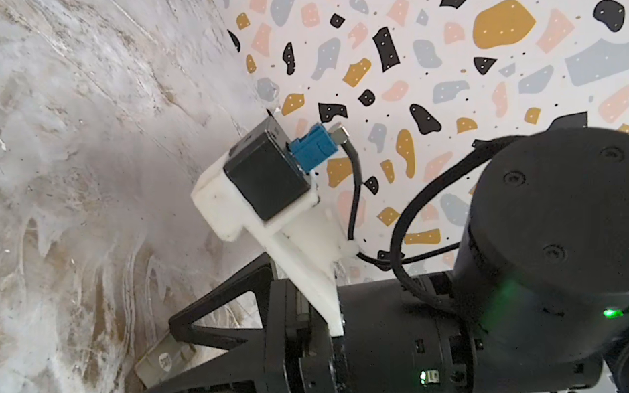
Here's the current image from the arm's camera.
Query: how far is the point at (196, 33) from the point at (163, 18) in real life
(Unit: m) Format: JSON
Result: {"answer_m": 0.074}
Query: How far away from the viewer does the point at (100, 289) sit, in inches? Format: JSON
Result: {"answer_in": 9.3}
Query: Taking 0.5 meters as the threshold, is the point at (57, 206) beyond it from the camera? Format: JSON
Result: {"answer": false}
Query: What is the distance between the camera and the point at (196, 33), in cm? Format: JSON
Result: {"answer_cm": 55.4}
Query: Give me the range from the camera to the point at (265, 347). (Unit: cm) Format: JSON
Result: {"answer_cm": 20.0}
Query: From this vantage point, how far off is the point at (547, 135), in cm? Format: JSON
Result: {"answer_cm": 18.0}
